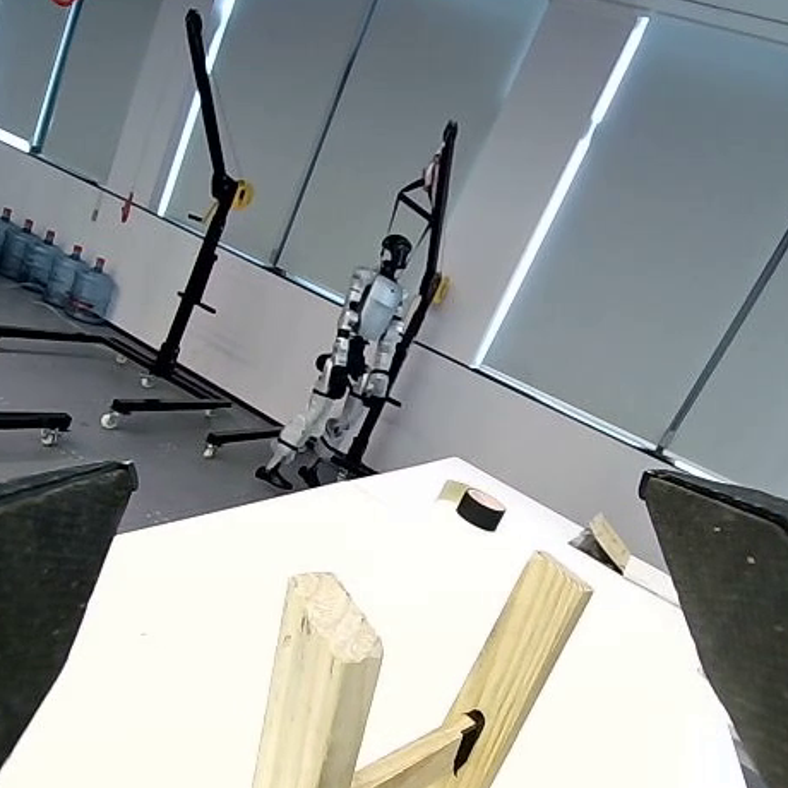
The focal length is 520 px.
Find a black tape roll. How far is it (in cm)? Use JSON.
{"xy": [478, 509], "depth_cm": 103.0}
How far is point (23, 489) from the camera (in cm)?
7.2
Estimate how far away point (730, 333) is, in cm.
234.6
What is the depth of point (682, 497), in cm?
8.5
